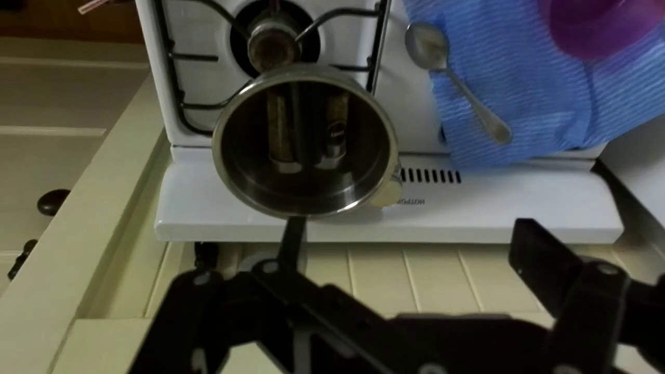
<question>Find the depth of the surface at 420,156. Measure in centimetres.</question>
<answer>51.4 centimetres.</answer>
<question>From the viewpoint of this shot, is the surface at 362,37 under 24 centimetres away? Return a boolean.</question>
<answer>False</answer>
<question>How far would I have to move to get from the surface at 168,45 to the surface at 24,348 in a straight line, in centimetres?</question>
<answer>35.5 centimetres.</answer>
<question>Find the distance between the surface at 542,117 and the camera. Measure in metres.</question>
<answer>0.441 metres.</answer>
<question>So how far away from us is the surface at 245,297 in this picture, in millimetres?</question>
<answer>112 millimetres.</answer>
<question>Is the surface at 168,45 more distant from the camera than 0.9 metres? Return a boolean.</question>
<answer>False</answer>
